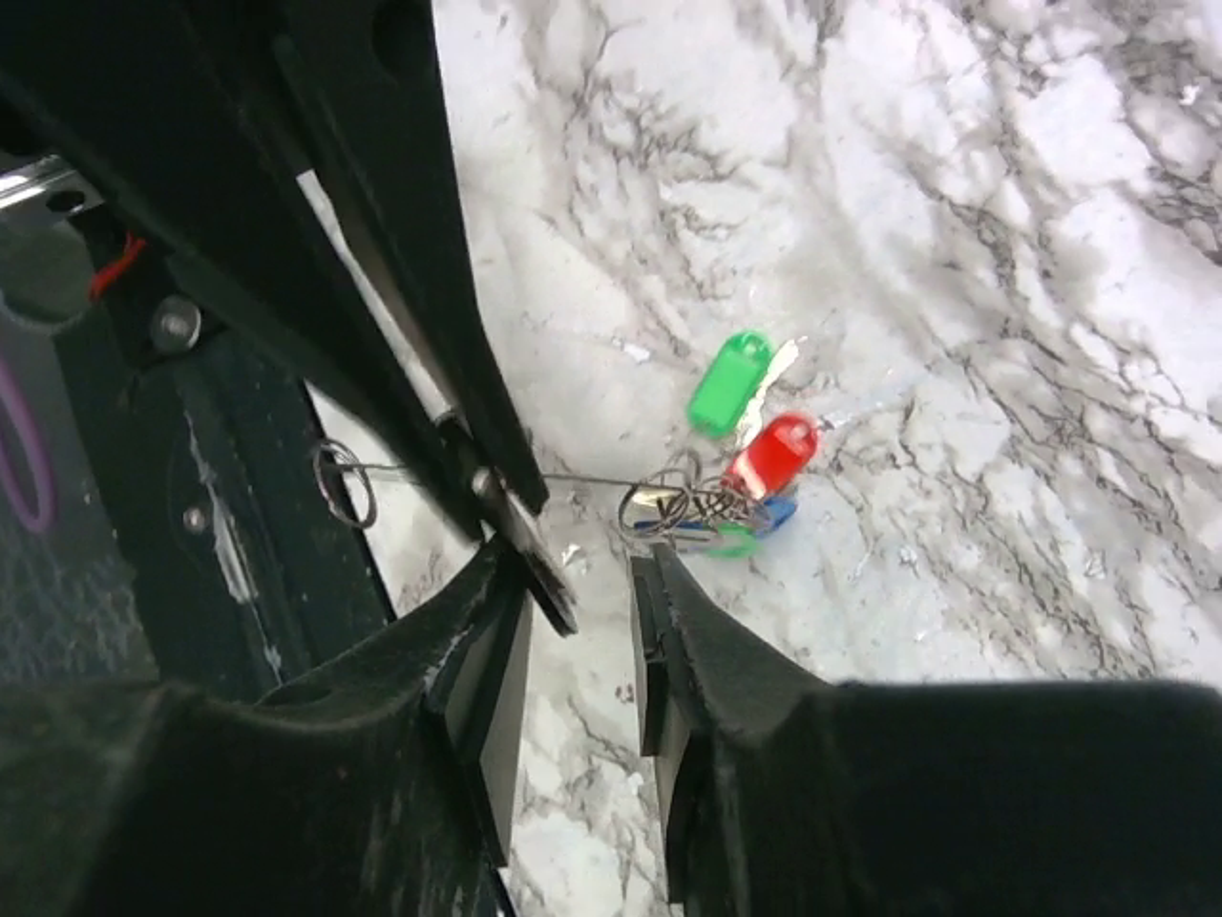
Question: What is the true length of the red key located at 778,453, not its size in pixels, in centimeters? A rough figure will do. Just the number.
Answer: 4

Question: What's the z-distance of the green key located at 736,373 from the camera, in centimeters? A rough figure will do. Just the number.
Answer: 32

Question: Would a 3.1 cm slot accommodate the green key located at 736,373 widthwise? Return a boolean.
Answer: true

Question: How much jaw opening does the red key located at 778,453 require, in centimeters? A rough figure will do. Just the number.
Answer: 2

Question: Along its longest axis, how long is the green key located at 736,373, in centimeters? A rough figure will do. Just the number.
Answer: 5

